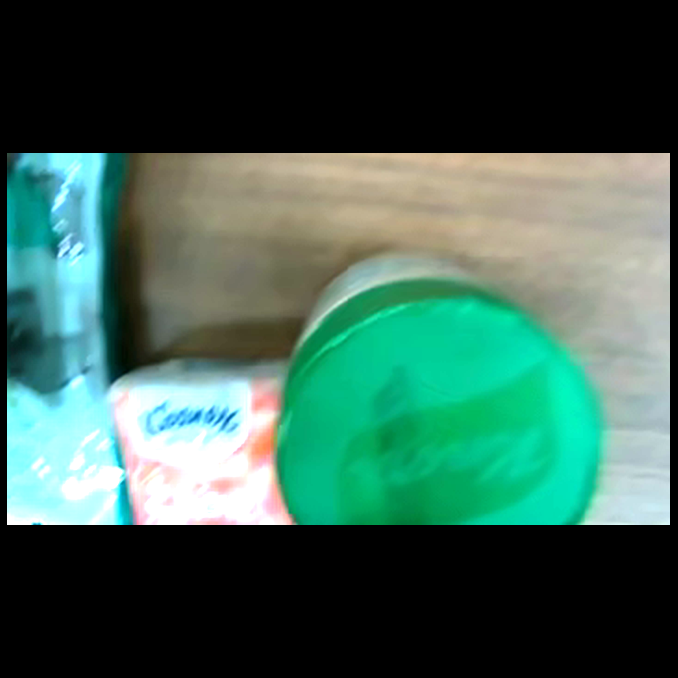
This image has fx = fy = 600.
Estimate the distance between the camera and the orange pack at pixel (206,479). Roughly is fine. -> 18 centimeters
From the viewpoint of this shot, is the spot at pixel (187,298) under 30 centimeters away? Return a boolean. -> True
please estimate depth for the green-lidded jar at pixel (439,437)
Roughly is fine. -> 12 centimeters
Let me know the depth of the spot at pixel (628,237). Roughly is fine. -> 19 centimeters
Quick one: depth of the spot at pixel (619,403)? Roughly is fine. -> 20 centimeters
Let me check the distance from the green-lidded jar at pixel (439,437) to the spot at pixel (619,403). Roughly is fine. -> 11 centimeters
